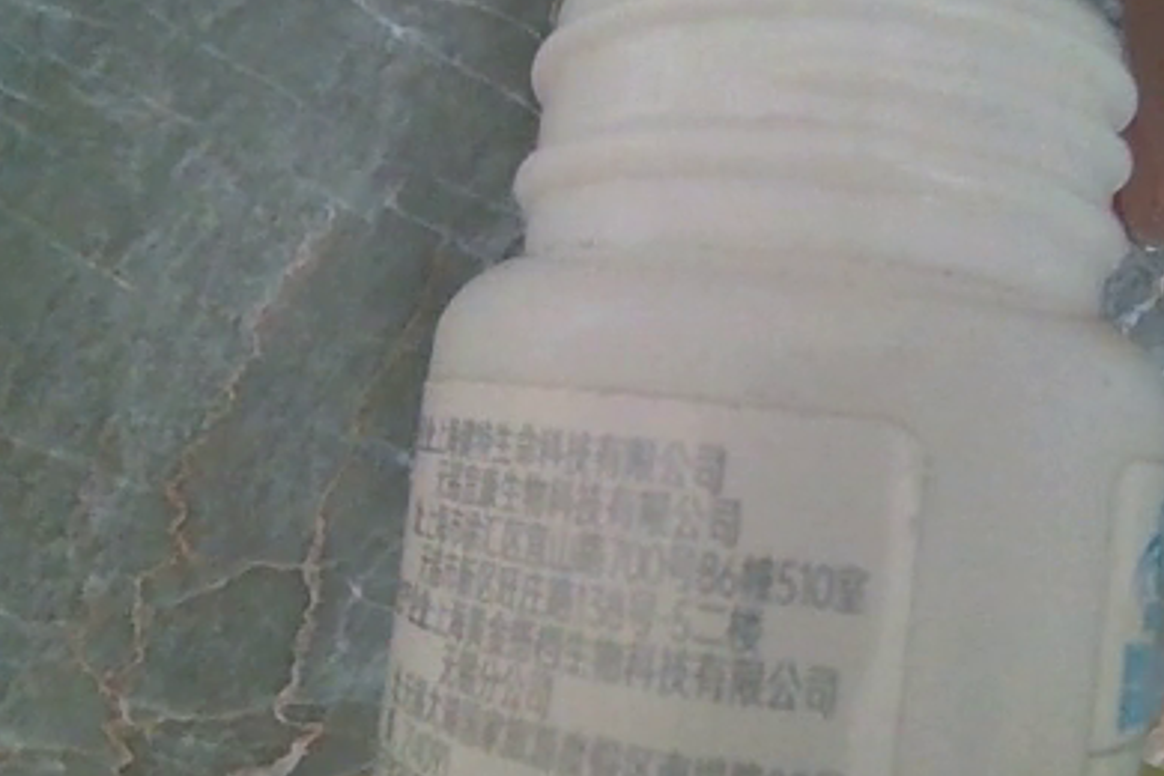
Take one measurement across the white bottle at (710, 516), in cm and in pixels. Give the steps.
Physical span ≈ 4.0 cm
Edges: (412, 483), (1151, 565)
Apparent span = √((1151 − 412)² + (565 − 483)²) = 744 px
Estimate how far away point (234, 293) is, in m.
0.116
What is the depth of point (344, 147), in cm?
11.2
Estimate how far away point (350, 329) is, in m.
0.118
